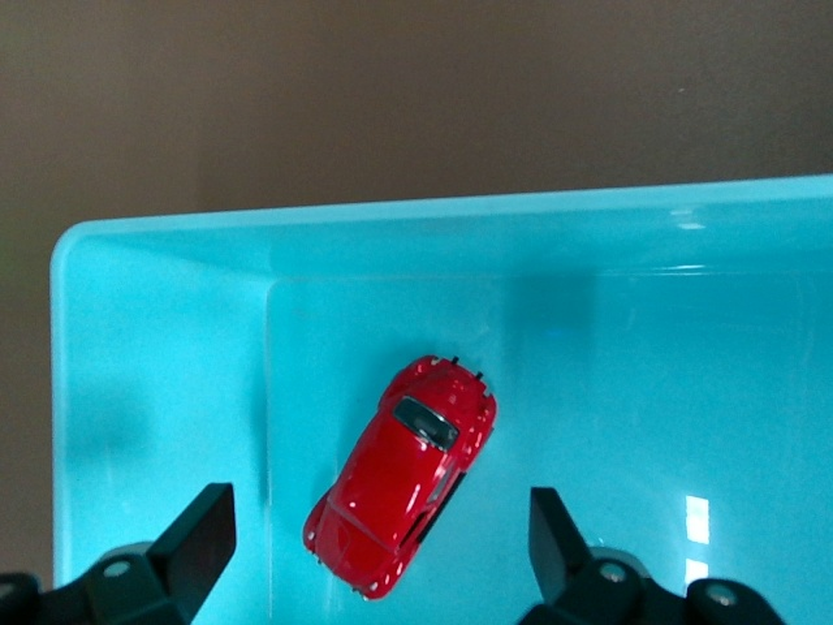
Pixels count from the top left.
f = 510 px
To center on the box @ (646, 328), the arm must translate right.
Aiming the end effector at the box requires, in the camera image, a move up.
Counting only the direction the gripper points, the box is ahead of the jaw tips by forty-six millimetres.
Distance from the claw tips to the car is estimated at twenty-six millimetres.
